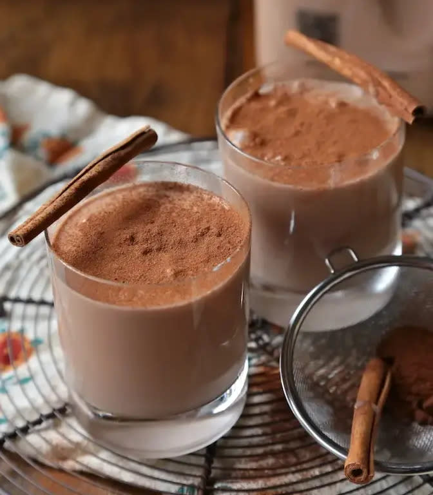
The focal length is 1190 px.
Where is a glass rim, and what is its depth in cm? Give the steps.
Location: (165, 283)
Endpoints: (61, 263), (249, 209)
Size in the image = √((249 - 61)² + (263 - 209)²) = 196 px
True size ≈ 7.3 cm
Distance = focal length · true size / size in the image = 1190 · 7.3 / 196 = 44.3 cm
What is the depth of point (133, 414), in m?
0.49
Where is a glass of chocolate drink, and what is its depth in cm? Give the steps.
Location: (154, 309)
Endpoints: (154, 162), (154, 456)
Size in the image = 456 - 162 = 294 px
True size ≈ 11.7 cm
Distance = focal length · true size / size in the image = 1190 · 11.7 / 294 = 47.4 cm
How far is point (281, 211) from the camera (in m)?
0.52
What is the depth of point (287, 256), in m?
0.53
